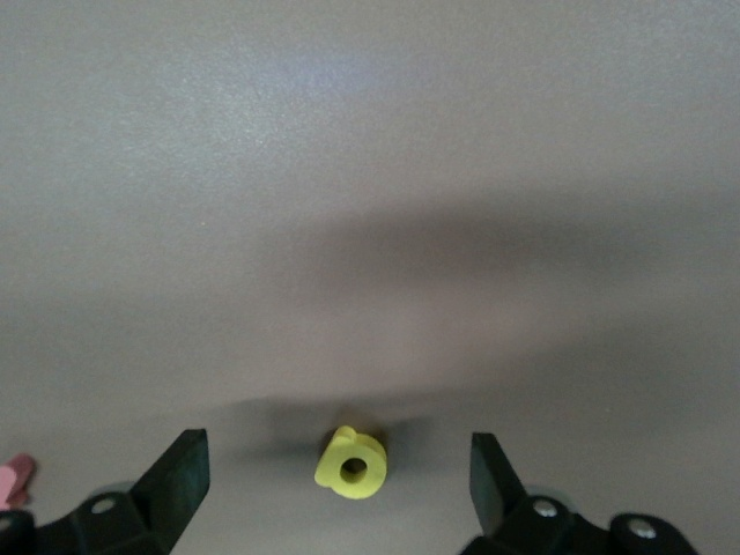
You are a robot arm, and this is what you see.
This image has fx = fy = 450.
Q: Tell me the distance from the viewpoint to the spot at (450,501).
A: 18.1 centimetres
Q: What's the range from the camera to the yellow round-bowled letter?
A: 17.9 centimetres
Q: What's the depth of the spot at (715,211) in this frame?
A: 15.3 centimetres
